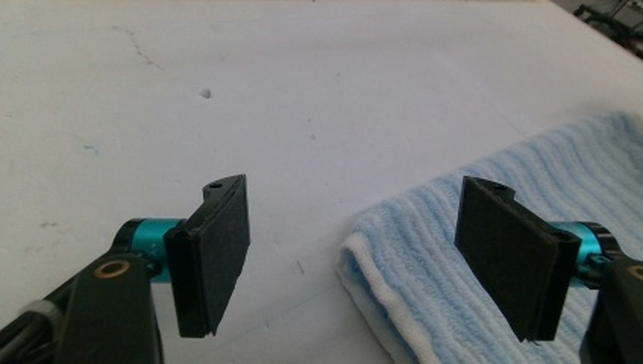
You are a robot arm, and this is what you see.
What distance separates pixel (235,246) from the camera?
8.6 centimetres

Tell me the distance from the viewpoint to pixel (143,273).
6.1 centimetres

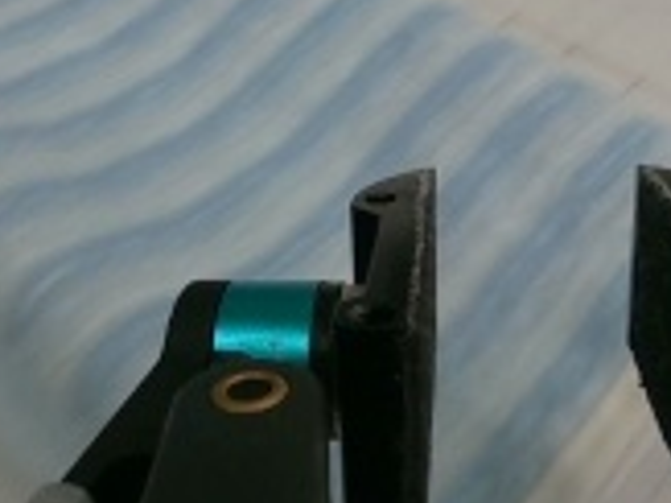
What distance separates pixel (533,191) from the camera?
19.3 centimetres

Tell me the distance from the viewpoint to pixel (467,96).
21.3 centimetres

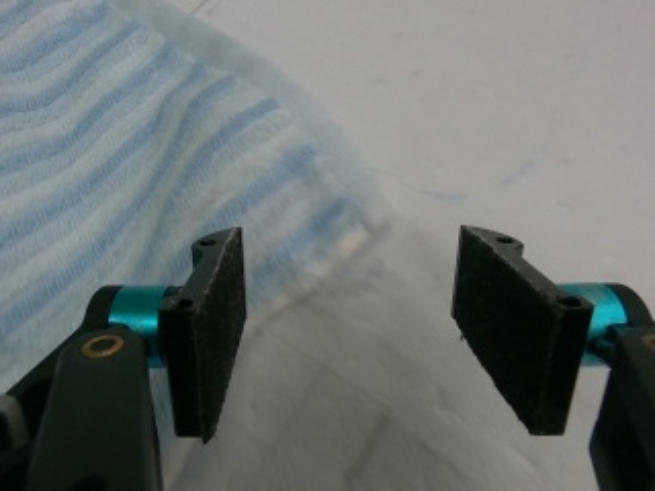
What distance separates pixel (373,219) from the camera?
13.4 centimetres

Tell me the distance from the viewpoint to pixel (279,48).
15.9 centimetres

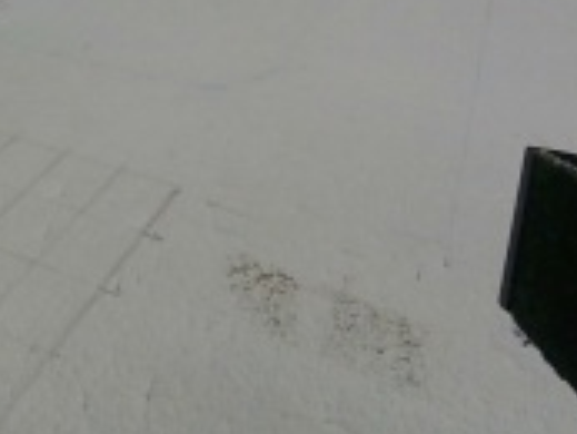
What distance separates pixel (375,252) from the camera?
20.4 centimetres

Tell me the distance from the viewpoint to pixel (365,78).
28.5 centimetres

